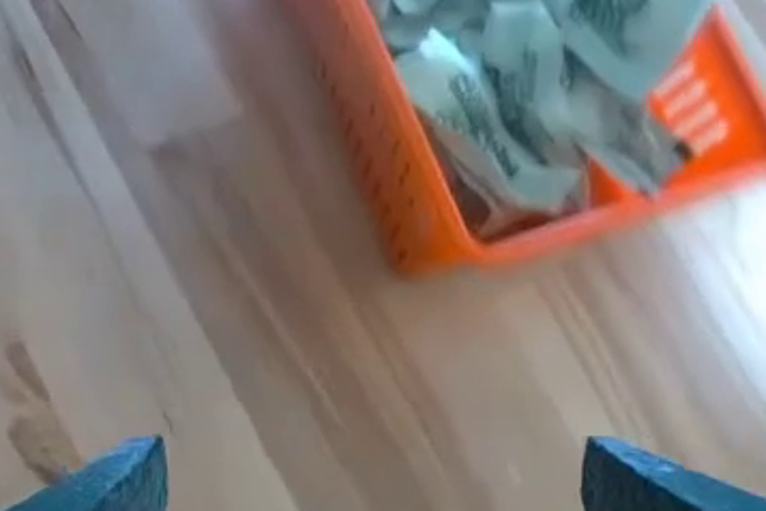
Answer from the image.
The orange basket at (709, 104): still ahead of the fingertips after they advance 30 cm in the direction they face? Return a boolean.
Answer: false
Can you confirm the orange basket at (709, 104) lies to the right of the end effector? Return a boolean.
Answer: true
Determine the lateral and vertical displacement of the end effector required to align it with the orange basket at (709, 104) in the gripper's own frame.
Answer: right by 10.7 cm and up by 5.0 cm
